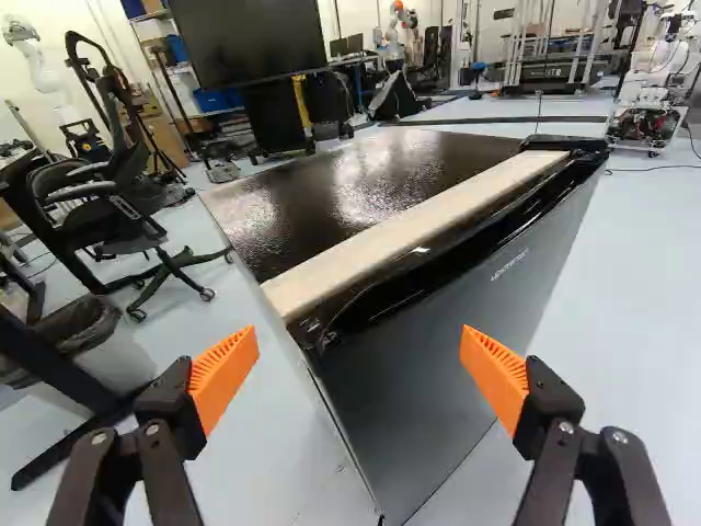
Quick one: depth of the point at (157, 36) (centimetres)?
Roughly 284.2cm.
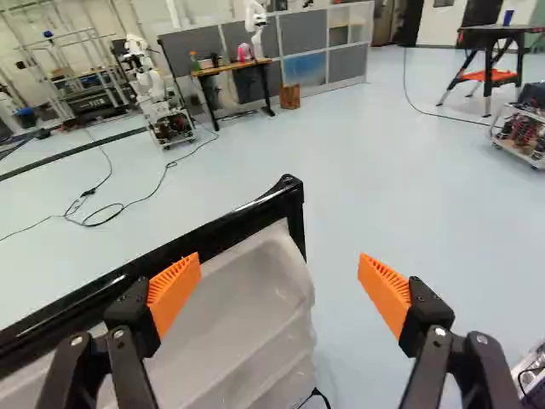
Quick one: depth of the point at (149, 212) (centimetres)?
Roughly 163.5cm.
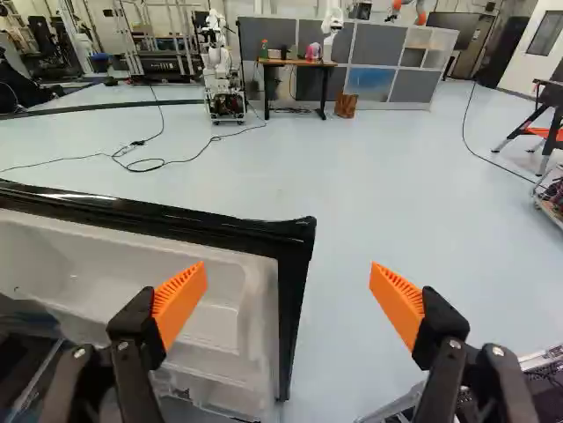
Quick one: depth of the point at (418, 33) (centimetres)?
Roughly 314.5cm.
